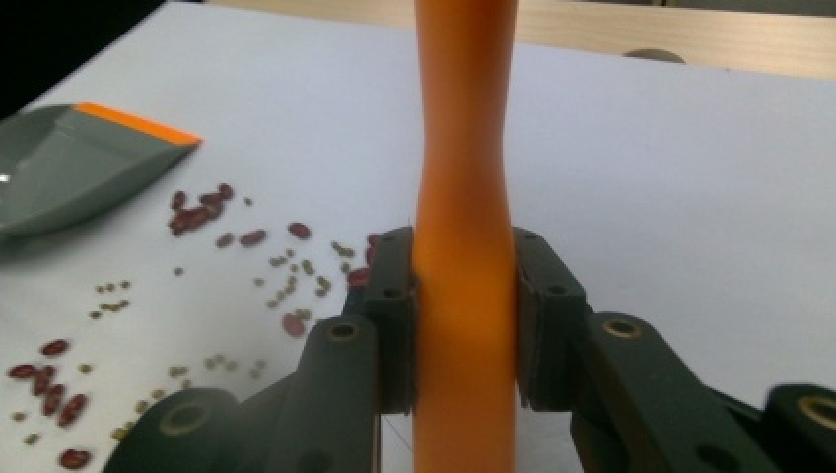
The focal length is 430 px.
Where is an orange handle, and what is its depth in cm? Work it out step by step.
Position in the image: (462, 251)
Endpoints: (417, 236), (511, 236)
Span in the image = 511 − 417 = 94 px
True span ≈ 1.9 cm
Depth = focal length × true span ÷ span in the image = 430 × 1.9 ÷ 94 = 8.7 cm
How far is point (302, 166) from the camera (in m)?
0.300
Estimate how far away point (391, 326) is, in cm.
7.5
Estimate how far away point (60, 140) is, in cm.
38.2
